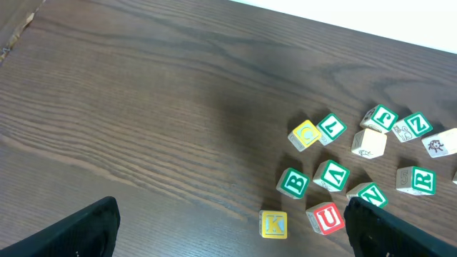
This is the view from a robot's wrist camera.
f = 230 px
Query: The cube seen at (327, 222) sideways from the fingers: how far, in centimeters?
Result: From here, 11.7 centimeters right.
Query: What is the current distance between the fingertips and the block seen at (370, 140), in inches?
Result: I'd put it at 11.2 inches.
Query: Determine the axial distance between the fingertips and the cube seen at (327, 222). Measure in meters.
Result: Approx. 0.130 meters.
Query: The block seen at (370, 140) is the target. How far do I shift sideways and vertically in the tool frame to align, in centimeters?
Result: Move 18.7 centimeters right and 7.7 centimeters down.
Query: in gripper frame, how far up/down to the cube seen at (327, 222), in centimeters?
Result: It's 15.1 centimeters down.
